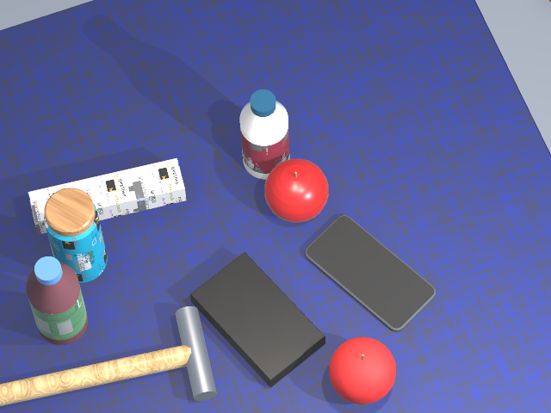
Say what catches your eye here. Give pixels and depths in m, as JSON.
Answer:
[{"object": "bottle", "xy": [263, 133], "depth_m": 2.507}, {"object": "jar", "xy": [76, 232], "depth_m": 2.424}]

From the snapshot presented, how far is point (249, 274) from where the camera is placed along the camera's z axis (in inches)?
99.11

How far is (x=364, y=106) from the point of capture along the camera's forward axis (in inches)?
104.10

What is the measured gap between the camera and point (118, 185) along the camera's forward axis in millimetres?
2564

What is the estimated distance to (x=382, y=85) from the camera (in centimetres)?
265.7

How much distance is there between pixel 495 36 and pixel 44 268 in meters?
1.471

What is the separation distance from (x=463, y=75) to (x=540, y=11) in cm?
106.2

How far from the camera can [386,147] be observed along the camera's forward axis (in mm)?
2617

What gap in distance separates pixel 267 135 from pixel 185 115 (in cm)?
17.2

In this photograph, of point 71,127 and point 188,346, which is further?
point 71,127

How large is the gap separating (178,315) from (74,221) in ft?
0.576

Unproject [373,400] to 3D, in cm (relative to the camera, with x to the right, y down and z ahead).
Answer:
(11.1, 22.1, 243.1)

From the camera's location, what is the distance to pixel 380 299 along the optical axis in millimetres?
2516

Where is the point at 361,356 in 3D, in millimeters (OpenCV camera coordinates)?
(97, 170, 2416)

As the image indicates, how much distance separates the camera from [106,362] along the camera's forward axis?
2.472 metres

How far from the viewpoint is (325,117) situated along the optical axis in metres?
2.638
